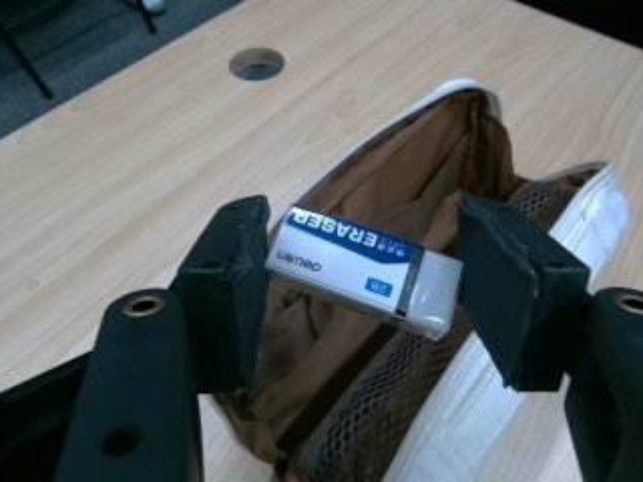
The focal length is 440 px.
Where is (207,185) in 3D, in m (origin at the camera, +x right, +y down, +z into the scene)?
(-0.081, -0.039, 0.313)

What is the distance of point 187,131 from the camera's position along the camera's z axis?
34.4 cm

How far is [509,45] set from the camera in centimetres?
40.5

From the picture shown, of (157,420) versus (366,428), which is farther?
(366,428)

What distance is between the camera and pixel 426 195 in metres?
0.229

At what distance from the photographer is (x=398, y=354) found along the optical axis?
18.4 cm

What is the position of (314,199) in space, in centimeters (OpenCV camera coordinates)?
(-0.3, -1.6, 17.5)

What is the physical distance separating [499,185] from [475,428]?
171mm

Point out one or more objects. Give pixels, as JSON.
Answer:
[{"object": "mesh pocket", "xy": [380, 400]}]

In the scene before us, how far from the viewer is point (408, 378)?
16.9 centimetres

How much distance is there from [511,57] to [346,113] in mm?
173

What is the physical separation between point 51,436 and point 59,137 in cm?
33.8

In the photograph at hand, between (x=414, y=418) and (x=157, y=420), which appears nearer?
(x=157, y=420)

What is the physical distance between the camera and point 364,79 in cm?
37.7

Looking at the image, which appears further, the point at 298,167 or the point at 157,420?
the point at 298,167

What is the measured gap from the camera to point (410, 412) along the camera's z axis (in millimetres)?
154

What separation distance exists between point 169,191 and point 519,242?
0.273 meters

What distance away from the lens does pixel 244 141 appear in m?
0.337
